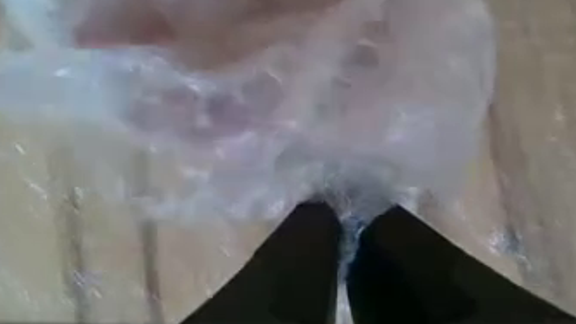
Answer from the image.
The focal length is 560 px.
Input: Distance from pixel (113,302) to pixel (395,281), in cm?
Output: 19 cm
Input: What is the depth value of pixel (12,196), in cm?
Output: 24 cm
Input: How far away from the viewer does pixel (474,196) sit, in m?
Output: 0.22 m
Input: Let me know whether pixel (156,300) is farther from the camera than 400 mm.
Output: nope
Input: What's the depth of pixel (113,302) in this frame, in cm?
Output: 23 cm
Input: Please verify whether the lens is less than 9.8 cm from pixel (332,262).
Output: yep
